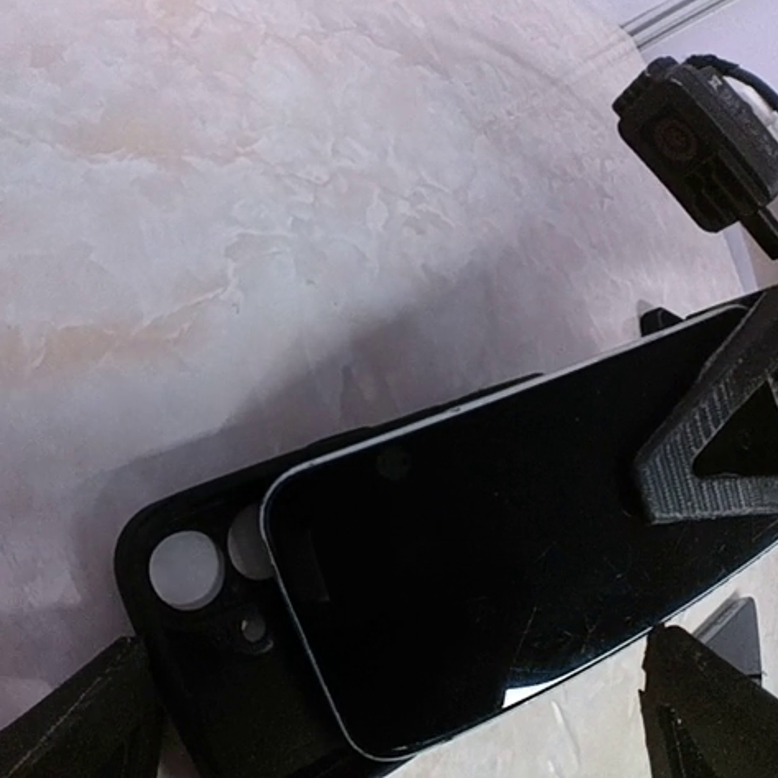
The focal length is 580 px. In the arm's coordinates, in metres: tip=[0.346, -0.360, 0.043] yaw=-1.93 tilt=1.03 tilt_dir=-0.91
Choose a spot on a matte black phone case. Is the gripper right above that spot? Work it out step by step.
Matte black phone case: at (193, 639)
Going straight down, the gripper lands at: (335, 663)
Error right in the picture ≈ -0.025 m
Error up in the picture ≈ 0.004 m
Picture right, in the arm's axes = (cos(yaw), sin(yaw)) = (cos(-1.93), sin(-1.93)) = (-0.352, -0.936)
Picture up, in the arm's axes = (-sin(yaw), cos(yaw)) = (0.936, -0.352)
Move = error right × picture right + error up × picture up = -0.025 × (-0.352, -0.936) + 0.004 × (0.936, -0.352) = (0.013, 0.022) m
New position = tip + move = (0.346, -0.360) + (0.013, 0.022) = (0.359, -0.338) m
Length of the move = √(0.013² + 0.022²) = 0.026 m
Lined up (within 0.02 m)? 0.026 ≥ 0.02, so no
